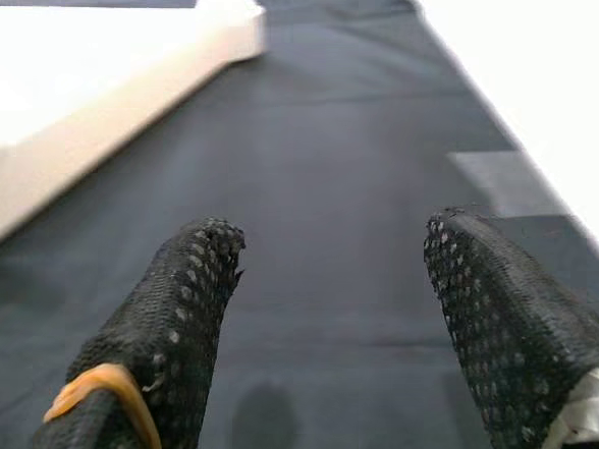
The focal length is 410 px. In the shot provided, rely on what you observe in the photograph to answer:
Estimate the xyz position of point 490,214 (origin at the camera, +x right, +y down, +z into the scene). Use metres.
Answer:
(0.096, -0.005, 0.208)

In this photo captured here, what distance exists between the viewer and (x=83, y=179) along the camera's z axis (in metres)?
0.246

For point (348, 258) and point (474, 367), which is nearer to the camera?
point (474, 367)

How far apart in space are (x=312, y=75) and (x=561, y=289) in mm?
339

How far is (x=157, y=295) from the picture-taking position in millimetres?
66

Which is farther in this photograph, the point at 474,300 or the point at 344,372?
the point at 344,372

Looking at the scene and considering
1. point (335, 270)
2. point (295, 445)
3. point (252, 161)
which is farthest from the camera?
point (252, 161)

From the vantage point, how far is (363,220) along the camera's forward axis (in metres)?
0.215

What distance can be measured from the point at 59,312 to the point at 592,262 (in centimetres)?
22.4

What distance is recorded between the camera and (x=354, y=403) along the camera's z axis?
5.42 inches

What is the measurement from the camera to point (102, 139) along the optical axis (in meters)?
0.249

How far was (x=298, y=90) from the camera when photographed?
347 millimetres

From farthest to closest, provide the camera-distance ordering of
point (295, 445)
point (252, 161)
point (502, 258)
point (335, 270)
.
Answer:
point (252, 161)
point (335, 270)
point (295, 445)
point (502, 258)

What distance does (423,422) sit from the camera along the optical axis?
5.11 inches

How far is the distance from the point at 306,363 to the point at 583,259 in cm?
12.7

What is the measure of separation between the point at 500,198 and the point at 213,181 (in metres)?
0.160

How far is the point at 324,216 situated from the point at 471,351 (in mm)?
146

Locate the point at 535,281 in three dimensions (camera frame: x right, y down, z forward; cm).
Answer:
(3.8, 0.9, 6.6)

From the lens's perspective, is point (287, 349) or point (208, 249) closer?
point (208, 249)

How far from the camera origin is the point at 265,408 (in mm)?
137

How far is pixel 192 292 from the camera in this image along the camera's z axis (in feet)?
0.230

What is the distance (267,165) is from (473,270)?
0.638 ft

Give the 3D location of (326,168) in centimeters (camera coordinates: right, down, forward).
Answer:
(1.7, -3.5, 25.6)
